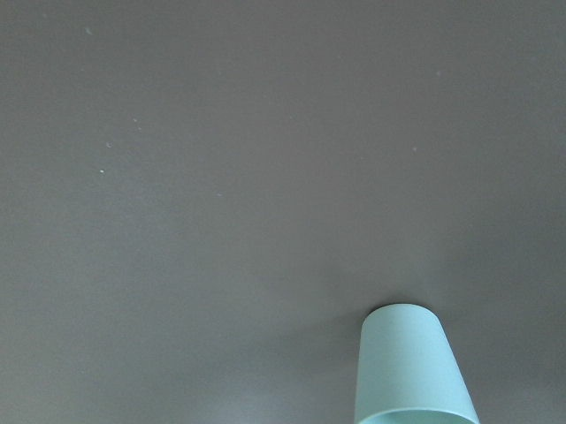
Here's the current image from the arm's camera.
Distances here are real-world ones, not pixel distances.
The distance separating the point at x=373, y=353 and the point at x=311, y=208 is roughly 4.0 inches.
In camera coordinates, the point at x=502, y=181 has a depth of 8.9 inches.
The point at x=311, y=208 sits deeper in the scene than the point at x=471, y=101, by 1.9 inches.
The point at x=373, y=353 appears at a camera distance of 10.3 inches.
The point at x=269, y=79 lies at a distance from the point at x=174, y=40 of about 1.9 inches.
